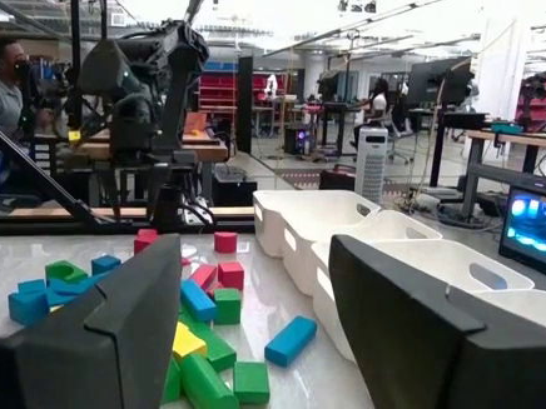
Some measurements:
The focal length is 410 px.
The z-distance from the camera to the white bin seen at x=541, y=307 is 15 inches.
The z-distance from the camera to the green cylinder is 13 inches.
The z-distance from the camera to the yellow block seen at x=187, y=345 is 15 inches.
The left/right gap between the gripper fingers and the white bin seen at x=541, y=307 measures 12 inches to the right.
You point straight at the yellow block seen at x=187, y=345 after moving 1 inch to the left and 9 inches down.
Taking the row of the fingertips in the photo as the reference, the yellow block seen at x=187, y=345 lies below it.
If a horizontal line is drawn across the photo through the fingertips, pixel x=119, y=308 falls below it.
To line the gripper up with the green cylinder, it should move 1 inch to the left and 8 inches down.
